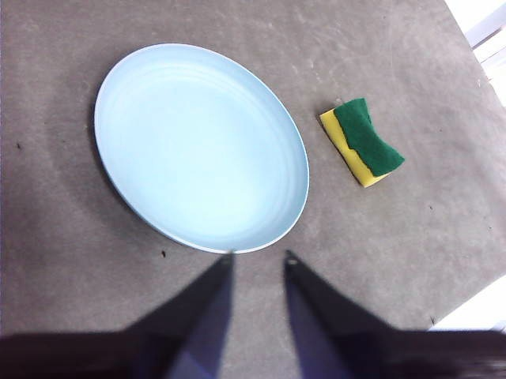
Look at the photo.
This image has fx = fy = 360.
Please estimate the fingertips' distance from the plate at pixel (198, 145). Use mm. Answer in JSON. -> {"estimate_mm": 215}
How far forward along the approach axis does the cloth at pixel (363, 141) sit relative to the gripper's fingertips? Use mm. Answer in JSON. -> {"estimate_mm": 313}
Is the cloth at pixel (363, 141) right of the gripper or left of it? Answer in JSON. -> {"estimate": "right"}
